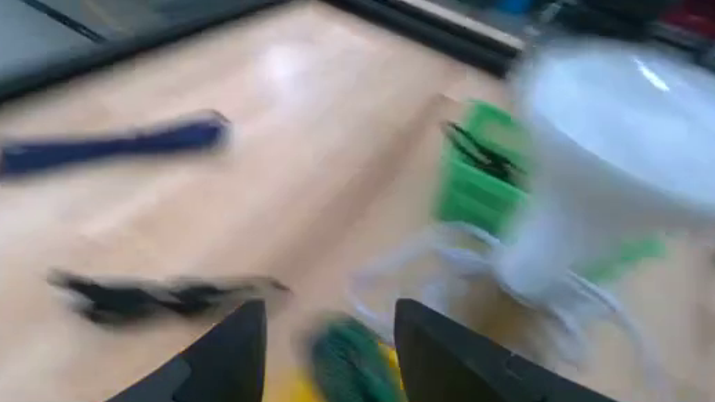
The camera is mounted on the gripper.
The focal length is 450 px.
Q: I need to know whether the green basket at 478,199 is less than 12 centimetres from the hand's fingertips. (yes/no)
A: No.
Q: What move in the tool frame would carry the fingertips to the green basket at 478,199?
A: Right by 12.4 centimetres, down by 2.4 centimetres, forward by 22.0 centimetres.
